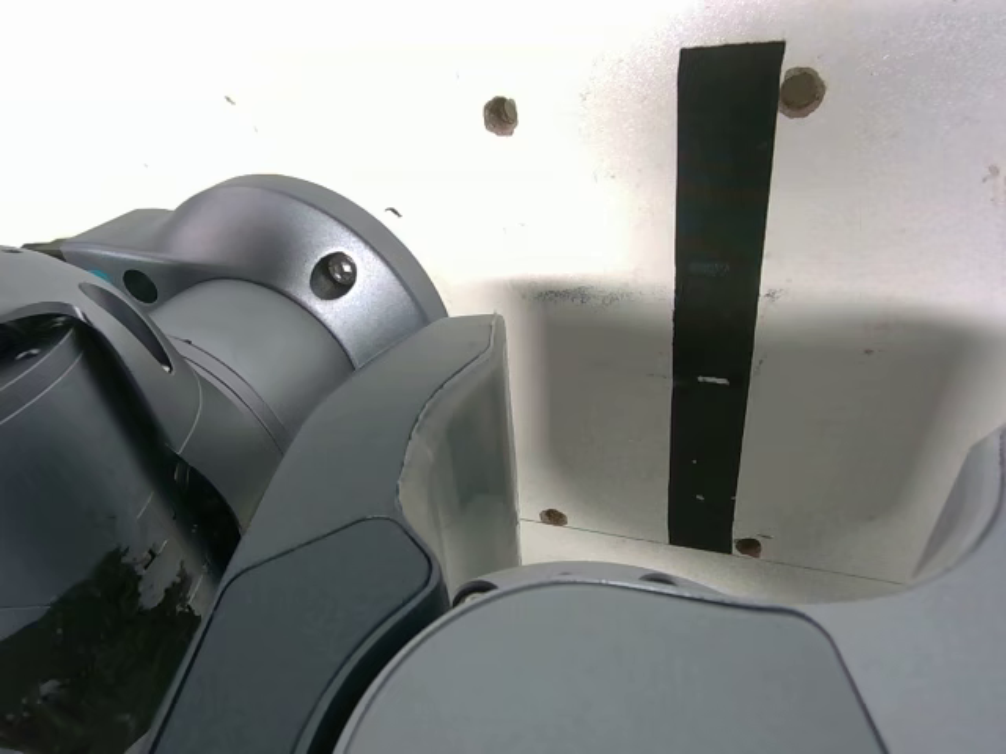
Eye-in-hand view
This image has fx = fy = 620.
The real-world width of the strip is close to 0.8 in.
